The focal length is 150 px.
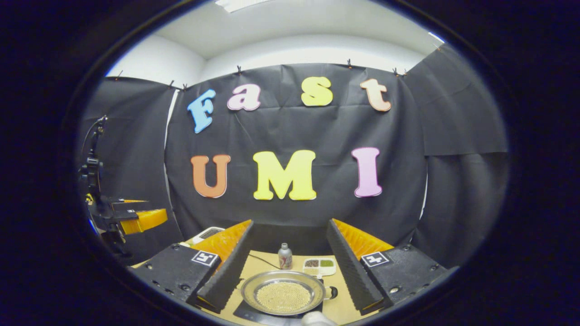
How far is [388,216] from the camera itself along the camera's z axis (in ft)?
2.19

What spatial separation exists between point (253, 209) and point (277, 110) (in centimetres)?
68.1

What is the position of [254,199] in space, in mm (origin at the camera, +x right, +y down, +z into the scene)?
(-202, 217, 795)

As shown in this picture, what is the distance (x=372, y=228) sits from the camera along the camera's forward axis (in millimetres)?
684

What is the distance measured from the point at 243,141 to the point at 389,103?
0.99m

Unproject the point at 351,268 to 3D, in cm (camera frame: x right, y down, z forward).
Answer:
(3.8, 7.3, 6.4)

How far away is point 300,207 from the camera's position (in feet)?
2.50

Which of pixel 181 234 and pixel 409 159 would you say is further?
pixel 181 234

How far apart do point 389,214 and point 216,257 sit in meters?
0.90

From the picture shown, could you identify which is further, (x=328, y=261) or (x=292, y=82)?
(x=292, y=82)

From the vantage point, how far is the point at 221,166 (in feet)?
2.72

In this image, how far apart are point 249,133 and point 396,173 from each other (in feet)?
2.97

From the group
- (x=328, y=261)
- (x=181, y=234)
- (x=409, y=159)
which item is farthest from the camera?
(x=181, y=234)

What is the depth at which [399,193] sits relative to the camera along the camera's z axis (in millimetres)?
664

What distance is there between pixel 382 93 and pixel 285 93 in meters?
0.67

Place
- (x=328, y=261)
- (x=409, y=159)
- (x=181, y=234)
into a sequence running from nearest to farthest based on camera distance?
(x=328, y=261), (x=409, y=159), (x=181, y=234)

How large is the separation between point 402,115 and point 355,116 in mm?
357

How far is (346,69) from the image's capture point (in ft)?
2.57

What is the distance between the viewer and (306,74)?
821 millimetres

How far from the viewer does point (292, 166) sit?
0.79 metres

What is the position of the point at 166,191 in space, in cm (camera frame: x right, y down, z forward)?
(-93.1, 21.4, 78.2)

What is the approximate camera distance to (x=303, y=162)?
78.1cm

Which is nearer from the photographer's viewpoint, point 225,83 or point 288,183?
point 288,183
